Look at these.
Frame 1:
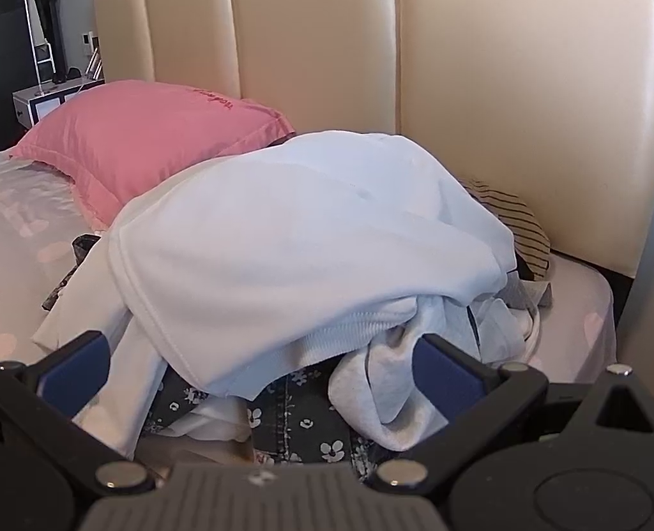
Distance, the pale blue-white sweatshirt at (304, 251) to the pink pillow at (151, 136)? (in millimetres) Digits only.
752
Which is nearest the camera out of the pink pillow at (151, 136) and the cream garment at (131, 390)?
cream garment
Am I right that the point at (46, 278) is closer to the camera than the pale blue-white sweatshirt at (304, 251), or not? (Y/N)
N
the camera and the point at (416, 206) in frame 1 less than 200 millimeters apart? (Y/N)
N
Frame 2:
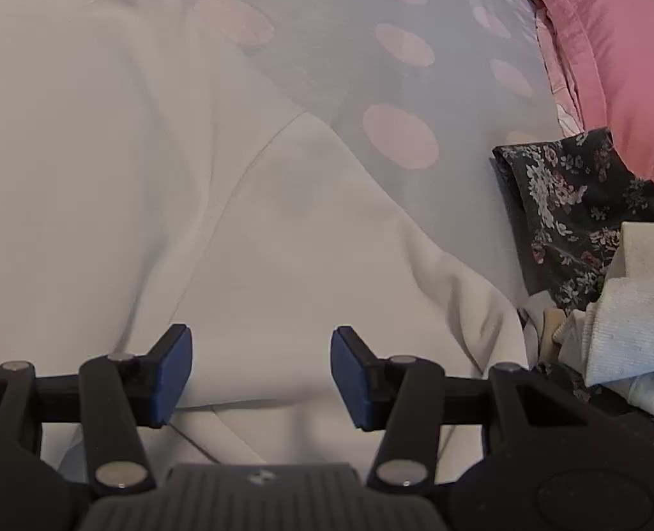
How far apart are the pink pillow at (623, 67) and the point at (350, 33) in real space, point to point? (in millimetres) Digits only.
477
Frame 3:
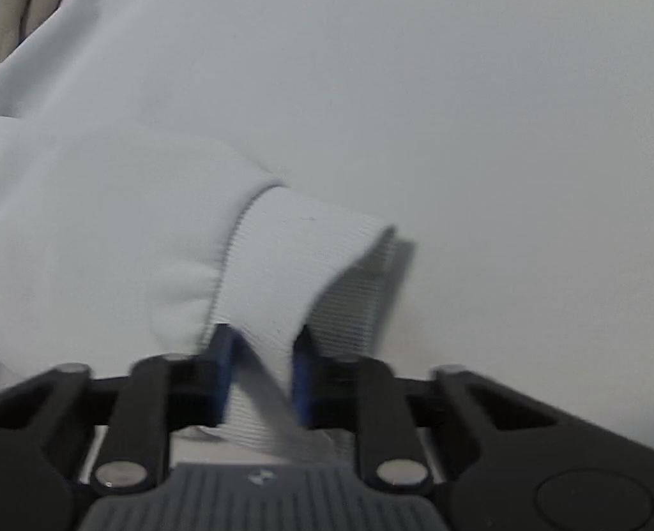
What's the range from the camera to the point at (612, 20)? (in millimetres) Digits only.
145
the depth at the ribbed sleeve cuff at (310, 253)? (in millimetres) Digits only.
144
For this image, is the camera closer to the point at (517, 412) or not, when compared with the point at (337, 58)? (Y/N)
Y
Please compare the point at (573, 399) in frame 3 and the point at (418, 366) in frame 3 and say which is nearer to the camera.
point at (573, 399) in frame 3
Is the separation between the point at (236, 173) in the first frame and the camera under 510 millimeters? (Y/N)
Y
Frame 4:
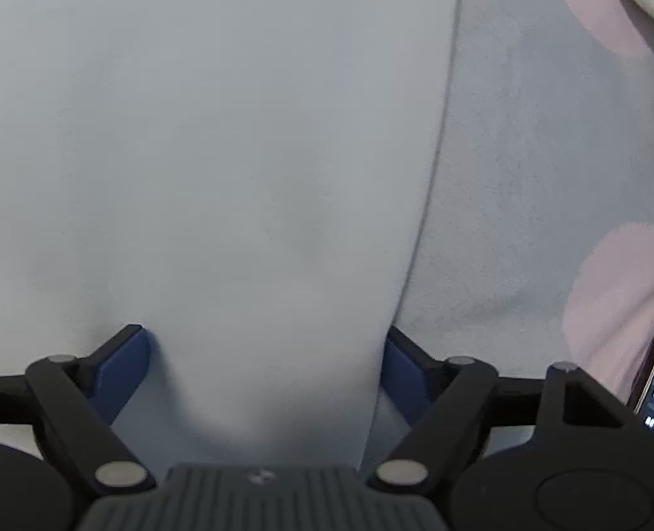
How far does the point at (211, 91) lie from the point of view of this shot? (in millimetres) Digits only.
169
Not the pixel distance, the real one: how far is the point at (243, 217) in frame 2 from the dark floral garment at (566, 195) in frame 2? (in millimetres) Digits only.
329
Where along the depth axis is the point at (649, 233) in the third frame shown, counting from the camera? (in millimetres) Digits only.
126
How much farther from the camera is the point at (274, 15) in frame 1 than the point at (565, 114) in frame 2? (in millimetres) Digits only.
345
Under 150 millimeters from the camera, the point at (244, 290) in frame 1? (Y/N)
N
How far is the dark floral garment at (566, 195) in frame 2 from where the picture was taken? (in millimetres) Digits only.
425
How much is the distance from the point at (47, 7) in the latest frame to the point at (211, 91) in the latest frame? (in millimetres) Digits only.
98
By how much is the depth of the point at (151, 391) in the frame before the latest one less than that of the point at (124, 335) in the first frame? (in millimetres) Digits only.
321
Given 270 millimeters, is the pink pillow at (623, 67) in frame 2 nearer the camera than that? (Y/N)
N
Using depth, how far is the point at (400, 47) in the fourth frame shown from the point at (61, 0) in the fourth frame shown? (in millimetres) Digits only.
155
